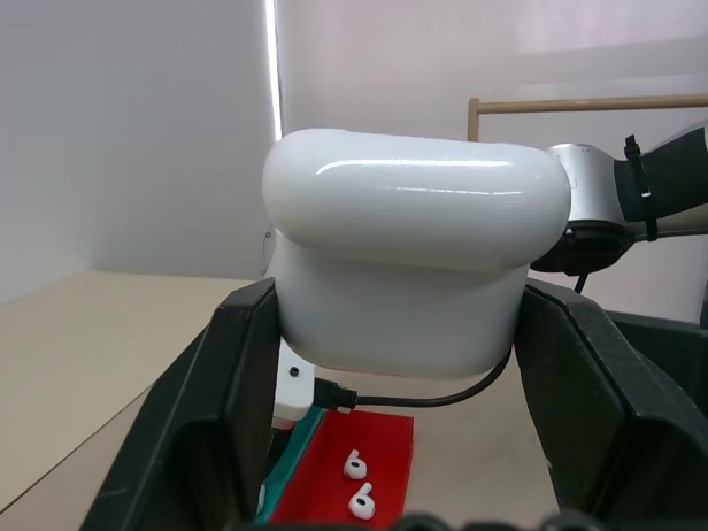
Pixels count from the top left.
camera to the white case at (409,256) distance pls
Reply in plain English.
Close to 7.7 centimetres.
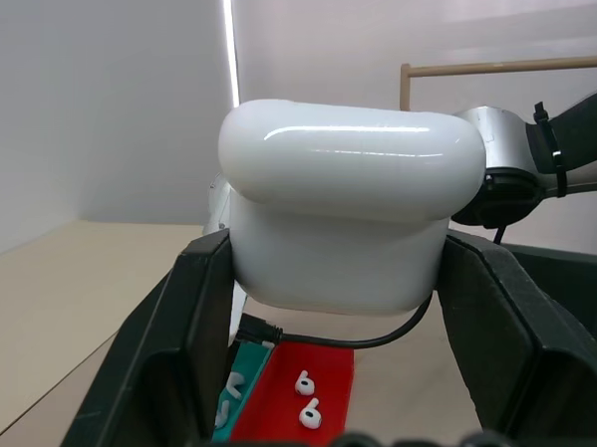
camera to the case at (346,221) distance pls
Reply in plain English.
Close to 8.4 centimetres.
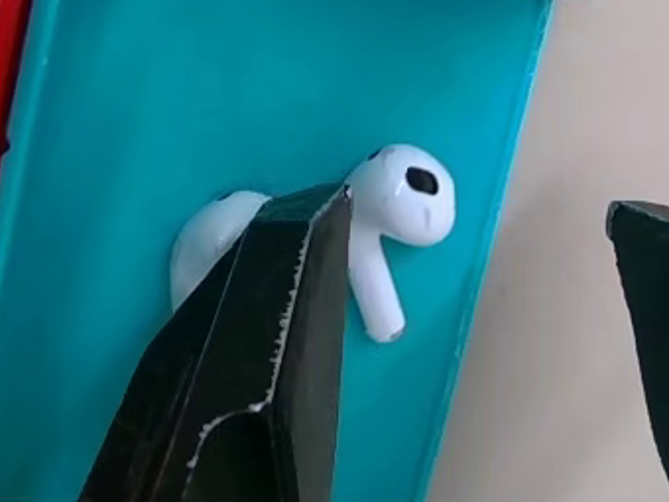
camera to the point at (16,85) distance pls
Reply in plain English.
Close to 7.5 centimetres.
